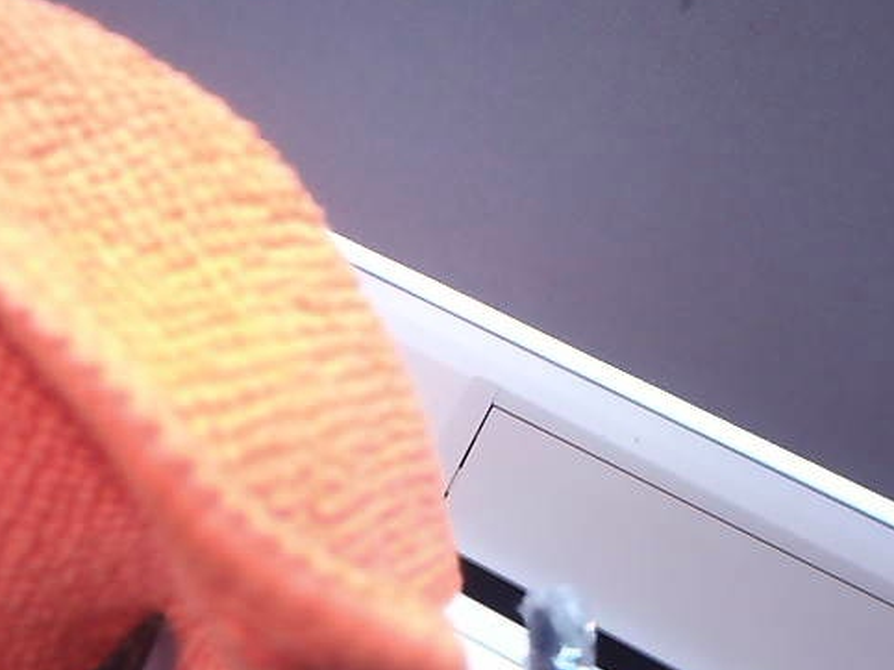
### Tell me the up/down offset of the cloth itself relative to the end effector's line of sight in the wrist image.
3.6 cm up

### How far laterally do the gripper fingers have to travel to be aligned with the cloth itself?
1.8 cm left

